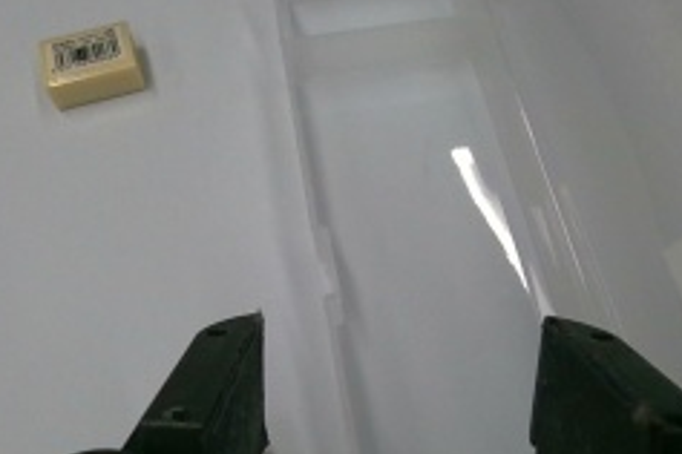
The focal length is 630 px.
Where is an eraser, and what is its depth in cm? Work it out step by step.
Position in the image: (90, 64)
Endpoints: (43, 77), (135, 54)
Size in the image = sqrt((135 - 43)**2 + (77 - 54)**2) = 95 px
Actual size ~ 3.2 cm
Depth = focal length * actual size / size in the image = 630 * 3.2 / 95 = 21.2 cm
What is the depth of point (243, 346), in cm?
9.4
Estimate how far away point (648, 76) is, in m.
0.223
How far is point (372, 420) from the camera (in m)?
0.177
